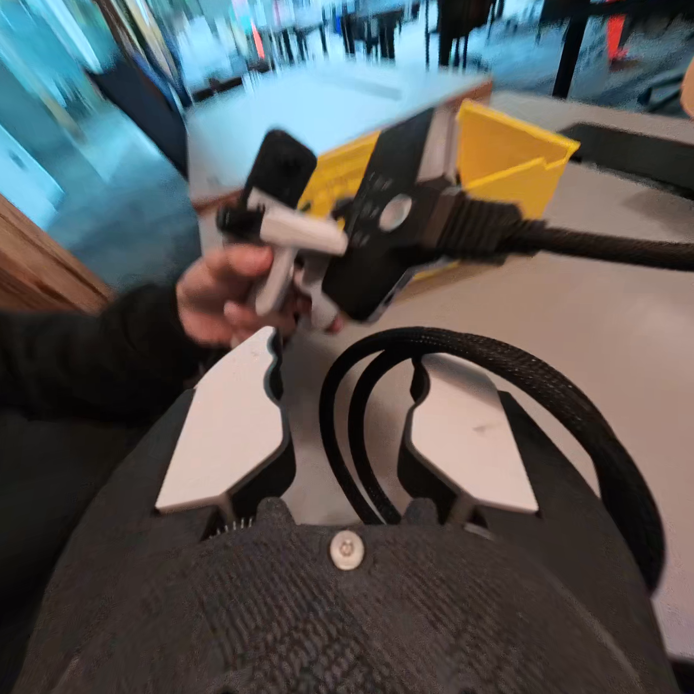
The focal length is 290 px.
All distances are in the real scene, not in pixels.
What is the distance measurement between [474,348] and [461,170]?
47.4cm

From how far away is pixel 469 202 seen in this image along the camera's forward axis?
104 millimetres

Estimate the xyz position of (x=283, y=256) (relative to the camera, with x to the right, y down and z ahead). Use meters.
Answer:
(-0.034, -0.049, 0.158)

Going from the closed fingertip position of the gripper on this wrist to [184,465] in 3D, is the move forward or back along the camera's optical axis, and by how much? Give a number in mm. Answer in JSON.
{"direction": "back", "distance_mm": 77}

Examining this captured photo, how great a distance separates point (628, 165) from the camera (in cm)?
39.9

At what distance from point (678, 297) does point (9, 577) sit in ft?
1.787

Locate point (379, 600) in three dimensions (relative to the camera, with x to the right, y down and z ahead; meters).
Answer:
(0.005, 0.039, 0.044)

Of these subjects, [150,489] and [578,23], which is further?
[578,23]

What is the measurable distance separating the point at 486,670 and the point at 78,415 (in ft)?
1.287

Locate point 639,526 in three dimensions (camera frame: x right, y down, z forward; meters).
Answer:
(0.070, 0.043, 0.069)

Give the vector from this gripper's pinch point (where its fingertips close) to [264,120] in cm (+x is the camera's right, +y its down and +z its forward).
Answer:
(-26.8, -73.1, 80.5)

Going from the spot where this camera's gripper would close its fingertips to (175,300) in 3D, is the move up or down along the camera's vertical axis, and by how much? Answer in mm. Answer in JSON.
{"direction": "up", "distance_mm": 31}

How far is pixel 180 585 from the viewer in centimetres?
4.5

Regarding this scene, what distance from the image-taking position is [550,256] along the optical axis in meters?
0.333

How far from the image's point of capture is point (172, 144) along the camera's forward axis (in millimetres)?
998

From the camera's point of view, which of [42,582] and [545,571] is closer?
[545,571]

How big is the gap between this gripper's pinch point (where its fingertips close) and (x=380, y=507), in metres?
0.094

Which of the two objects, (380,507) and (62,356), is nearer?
(380,507)

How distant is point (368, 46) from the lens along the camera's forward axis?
3.532m

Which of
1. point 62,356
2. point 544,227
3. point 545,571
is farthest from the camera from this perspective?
point 62,356

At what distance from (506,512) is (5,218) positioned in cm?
89.8

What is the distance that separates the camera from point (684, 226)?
31.5cm

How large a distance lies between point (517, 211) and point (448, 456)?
0.272 feet

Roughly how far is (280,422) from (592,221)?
0.450 m

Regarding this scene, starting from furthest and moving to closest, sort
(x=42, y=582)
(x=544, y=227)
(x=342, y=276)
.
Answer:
(x=42, y=582) → (x=342, y=276) → (x=544, y=227)

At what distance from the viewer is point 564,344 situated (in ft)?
0.866

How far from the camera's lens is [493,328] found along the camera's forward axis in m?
0.291
